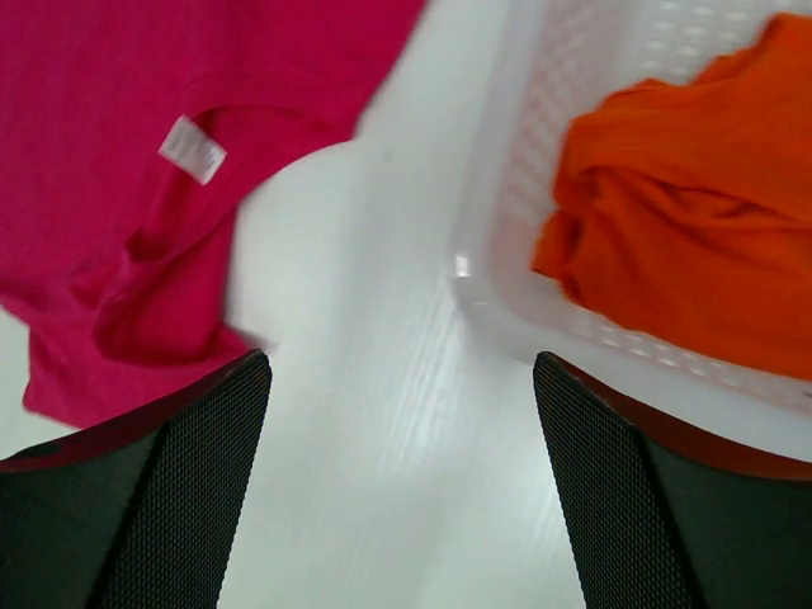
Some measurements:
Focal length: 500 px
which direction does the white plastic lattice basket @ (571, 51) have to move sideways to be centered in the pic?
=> Left.
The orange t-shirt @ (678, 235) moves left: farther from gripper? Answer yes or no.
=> No.
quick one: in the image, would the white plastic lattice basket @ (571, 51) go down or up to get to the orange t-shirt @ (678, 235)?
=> Down.
